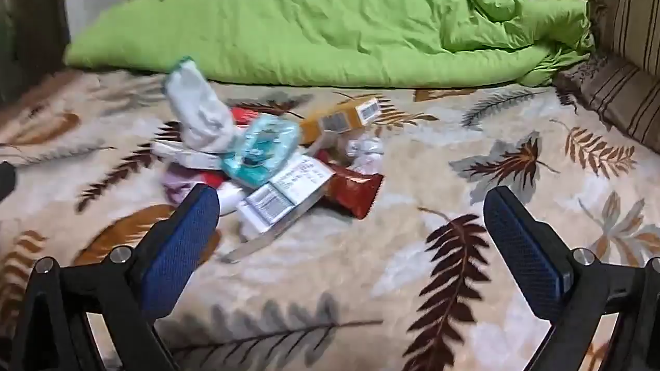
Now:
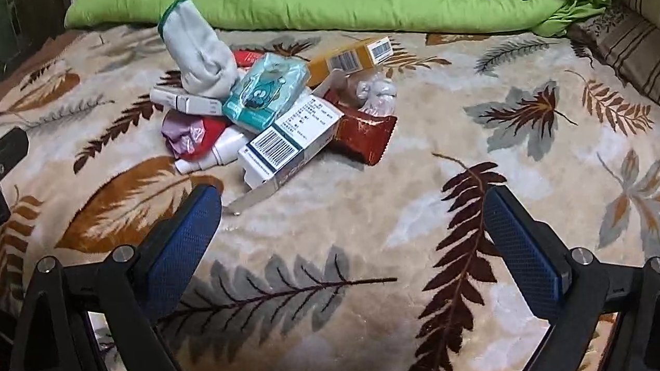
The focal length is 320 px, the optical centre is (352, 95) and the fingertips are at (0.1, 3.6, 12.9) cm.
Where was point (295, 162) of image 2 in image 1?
[289, 217]
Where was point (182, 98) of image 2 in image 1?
[184, 153]
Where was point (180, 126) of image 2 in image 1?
[180, 178]
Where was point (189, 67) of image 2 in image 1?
[190, 124]
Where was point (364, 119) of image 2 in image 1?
[352, 177]
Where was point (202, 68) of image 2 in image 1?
[202, 126]
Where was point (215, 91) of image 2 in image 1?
[214, 147]
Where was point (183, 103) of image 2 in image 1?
[184, 158]
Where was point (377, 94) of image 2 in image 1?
[365, 152]
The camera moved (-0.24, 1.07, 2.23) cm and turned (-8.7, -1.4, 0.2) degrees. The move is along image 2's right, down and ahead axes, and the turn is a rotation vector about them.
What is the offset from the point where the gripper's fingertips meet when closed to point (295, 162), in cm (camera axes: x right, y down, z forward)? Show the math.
Match in image 1: (289, 217)
Lens distortion: small
Corrected for the turn = (289, 217) rotated by (8.7, 1.4, -0.2) degrees = (300, 164)
Shift in x = 300 - 295 = 5 px, too small to triangulate
Depth ≈ 22.9 cm
Right of the camera ≈ -4.2 cm
Down from the camera ≈ 5.0 cm
Offset = (right, down, depth) - fingertips = (-4.2, 5.0, 22.9) - (0.1, 3.6, 12.9) = (-4.3, 1.4, 10.0) cm
Between the fingers? no
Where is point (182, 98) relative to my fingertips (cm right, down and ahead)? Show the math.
Match in image 1: (184, 153)
Lens distortion: too large to triangulate
Depth ≈ 23.7 cm
Right of the camera ≈ -14.0 cm
Down from the camera ≈ 0.3 cm
Offset = (right, down, depth) - fingertips = (-14.0, 0.3, 23.7) - (0.1, 3.6, 12.9) = (-14.1, -3.3, 10.8) cm
Between the fingers? no
